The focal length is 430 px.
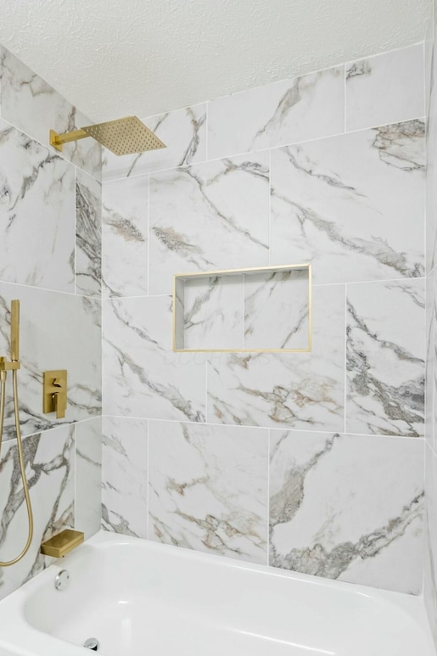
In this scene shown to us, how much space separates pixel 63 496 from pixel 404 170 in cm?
183

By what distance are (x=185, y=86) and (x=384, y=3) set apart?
0.76 metres

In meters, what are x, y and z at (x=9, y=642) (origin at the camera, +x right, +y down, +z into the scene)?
(-0.62, 0.93, 1.21)

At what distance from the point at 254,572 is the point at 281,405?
67cm

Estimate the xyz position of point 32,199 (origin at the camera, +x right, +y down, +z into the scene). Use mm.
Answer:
(-708, -487, 1666)

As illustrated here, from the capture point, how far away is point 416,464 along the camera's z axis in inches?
58.9

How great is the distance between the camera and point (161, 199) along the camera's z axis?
1959mm

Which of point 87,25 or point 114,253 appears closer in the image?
point 87,25

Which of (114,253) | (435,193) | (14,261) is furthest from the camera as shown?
(114,253)

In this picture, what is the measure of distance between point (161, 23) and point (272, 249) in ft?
2.76

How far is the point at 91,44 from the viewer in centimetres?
158

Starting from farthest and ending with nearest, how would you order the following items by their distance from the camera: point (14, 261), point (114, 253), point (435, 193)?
point (114, 253)
point (14, 261)
point (435, 193)

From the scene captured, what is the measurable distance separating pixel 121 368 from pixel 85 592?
0.96 meters

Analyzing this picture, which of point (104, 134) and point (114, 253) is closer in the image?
point (104, 134)

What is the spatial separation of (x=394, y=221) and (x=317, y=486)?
3.37 feet

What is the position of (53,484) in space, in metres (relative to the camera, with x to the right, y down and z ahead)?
(-0.67, 0.63, 1.69)

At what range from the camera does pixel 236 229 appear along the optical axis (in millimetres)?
1805

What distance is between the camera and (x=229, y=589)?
5.50ft

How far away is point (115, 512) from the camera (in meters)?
1.95

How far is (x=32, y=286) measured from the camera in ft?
5.40

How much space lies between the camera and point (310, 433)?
1639mm

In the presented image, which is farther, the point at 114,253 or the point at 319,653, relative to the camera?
the point at 114,253

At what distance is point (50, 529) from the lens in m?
1.66
